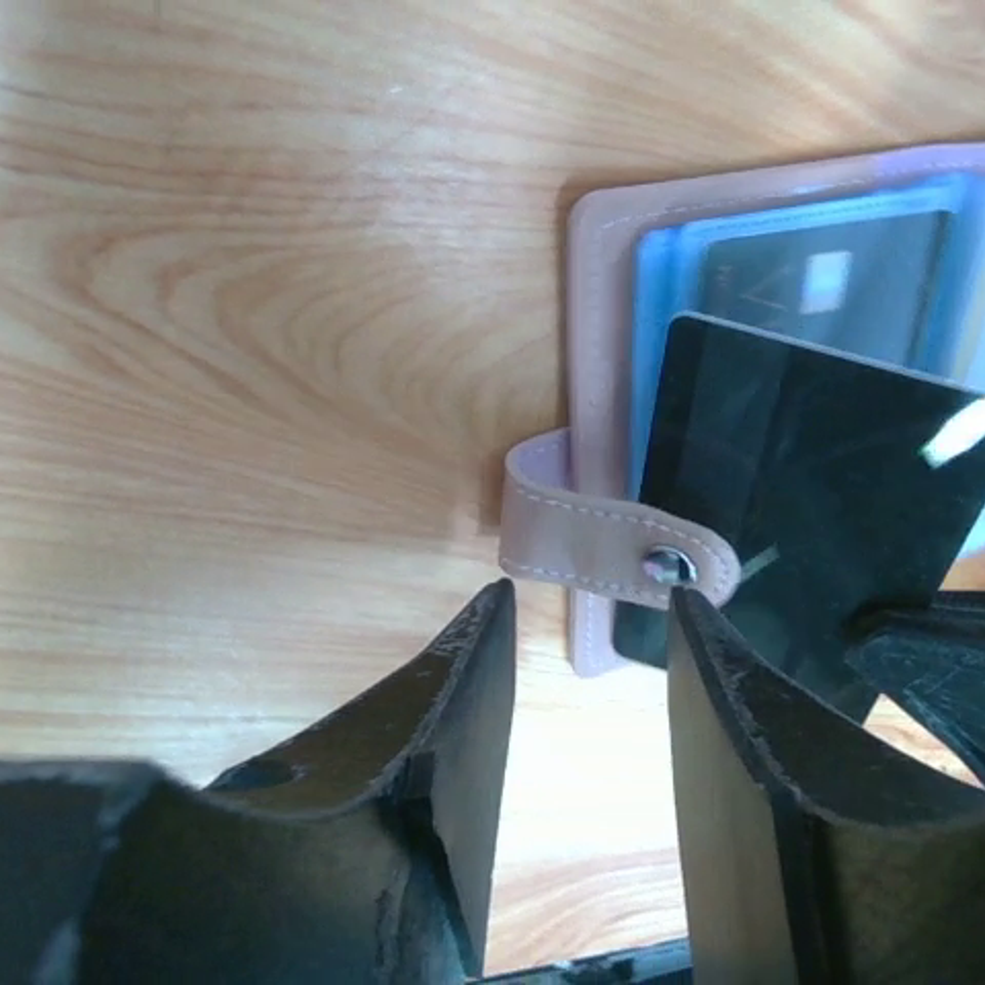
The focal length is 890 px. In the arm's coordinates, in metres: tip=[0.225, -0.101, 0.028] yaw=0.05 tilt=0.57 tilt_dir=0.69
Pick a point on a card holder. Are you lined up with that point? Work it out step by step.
Card holder: pixel (592, 542)
Spot straight below the gripper: (578, 589)
Gap right in the picture ≈ 0.003 m
Gap up in the picture ≈ 0.009 m
Picture right, in the arm's axes = (cos(yaw), sin(yaw)) = (cos(0.05), sin(0.05)) = (0.999, 0.050)
Picture up, in the arm's axes = (-sin(yaw), cos(yaw)) = (-0.050, 0.999)
Move = gap right × picture right + gap up × picture up = 0.003 × (0.999, 0.050) + 0.009 × (-0.050, 0.999) = (0.003, 0.009) m
Target = tip + move = (0.225, -0.101) + (0.003, 0.009) = (0.228, -0.092) m
Length of the move = √(0.003² + 0.009²) = 0.009 m
Lined up (within 0.02 m)? 0.009 < 0.02, so yes
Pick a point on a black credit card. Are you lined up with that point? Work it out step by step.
Black credit card: pixel (828, 452)
Spot straight below the gripper: (578, 589)
Gap right in the picture ≈ 0.039 m
Gap up in the picture ≈ 0.024 m
Picture right, in the arm's axes = (cos(yaw), sin(yaw)) = (cos(0.05), sin(0.05)) = (0.999, 0.050)
Picture up, in the arm's axes = (-sin(yaw), cos(yaw)) = (-0.050, 0.999)
Move = gap right × picture right + gap up × picture up = 0.039 × (0.999, 0.050) + 0.024 × (-0.050, 0.999) = (0.038, 0.026) m
Target = tip + move = (0.225, -0.101) + (0.038, 0.026) = (0.263, -0.075) m
Length of the move = √(0.038² + 0.026²) = 0.046 m
Lined up (within 0.02 m)? 0.046 ≥ 0.02, so no
